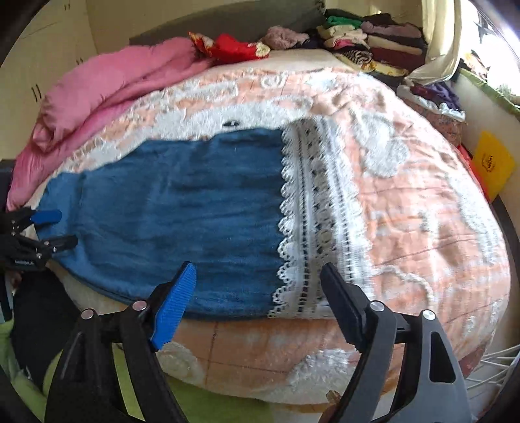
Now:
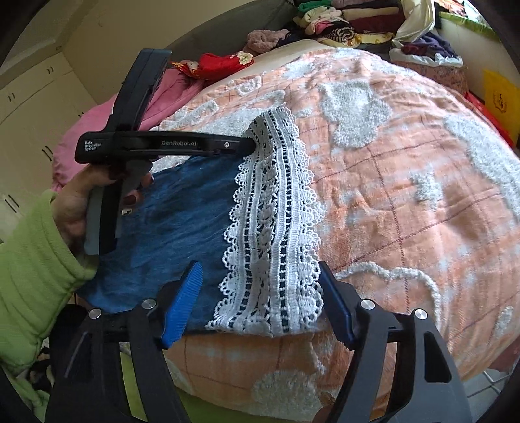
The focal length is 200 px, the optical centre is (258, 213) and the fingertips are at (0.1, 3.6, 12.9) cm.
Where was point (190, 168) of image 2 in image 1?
[221, 145]
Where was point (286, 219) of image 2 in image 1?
[344, 223]
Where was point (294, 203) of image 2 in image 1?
[348, 210]
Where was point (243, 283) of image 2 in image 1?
[301, 273]
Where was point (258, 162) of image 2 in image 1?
[303, 161]
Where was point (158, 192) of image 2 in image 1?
[177, 162]
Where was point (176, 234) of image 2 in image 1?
[205, 212]
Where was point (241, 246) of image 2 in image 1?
[298, 239]
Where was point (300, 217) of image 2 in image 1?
[355, 224]
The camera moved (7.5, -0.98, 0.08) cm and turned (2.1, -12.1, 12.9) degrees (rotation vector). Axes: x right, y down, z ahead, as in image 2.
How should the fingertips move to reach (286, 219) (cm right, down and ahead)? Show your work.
In image 1: (344, 223)
Lens distortion: small
Corrected for the turn = (344, 223) rotated by (-2.1, 12.1, -12.9) degrees = (401, 205)
Shift in x = 401 − 286 = 115 px
Pixels from centre = 401 − 258 = 143 px
Depth = (focal length × move right − pixels from centre × move ahead) / shift = (200 × 7.5 − 143 × 0.08) / 115 = (1500 − 11.44) / 115 = 1488.56 / 115 = 12.9 cm
Right of the camera = (x − centre x) × depth / focal length = (286 − 258) × 12.9 / 200 = 1.8 cm
Down from the camera = (y − centre y) × depth / focal length = (219 − 213) × 12.9 / 200 = 0.4 cm
Offset = (right, down, depth) − fingertips = (1.8, 0.4, 12.9) − (0.1, 3.6, 12.9) = (1.7, -3.2, 0.0) cm
Is that point where the fingertips would close? no
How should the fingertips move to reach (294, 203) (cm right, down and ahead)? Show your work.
In image 1: (348, 210)
Lens distortion: small
Corrected for the turn = (348, 210) rotated by (-2.1, 12.1, -12.9) degrees = (402, 190)
Shift in x = 402 − 294 = 108 px
Pixels from centre = 402 − 258 = 144 px
Depth = (focal length × move right − pixels from centre × move ahead) / shift = (200 × 7.5 − 144 × 0.08) / 108 = (1500 − 11.52) / 108 = 1488.48 / 108 = 13.8 cm
Right of the camera = (x − centre x) × depth / focal length = (294 − 258) × 13.8 / 200 = 2.5 cm
Down from the camera = (y − centre y) × depth / focal length = (203 − 213) × 13.8 / 200 = -0.7 cm
Offset = (right, down, depth) − fingertips = (2.5, -0.7, 13.8) − (0.1, 3.6, 12.9) = (2.4, -4.3, 0.9) cm
Is that point where the fingertips would close? no
